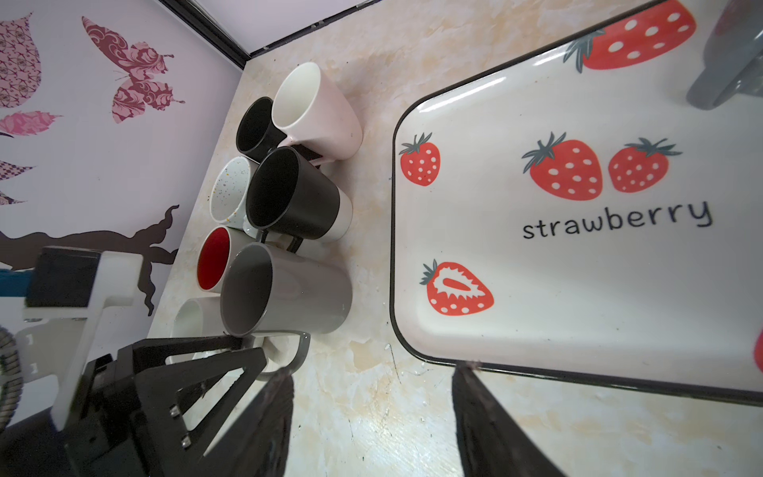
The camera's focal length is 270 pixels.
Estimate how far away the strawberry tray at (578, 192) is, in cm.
20.9
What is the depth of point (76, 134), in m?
0.516
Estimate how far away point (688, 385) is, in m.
0.154
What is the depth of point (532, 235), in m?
0.227
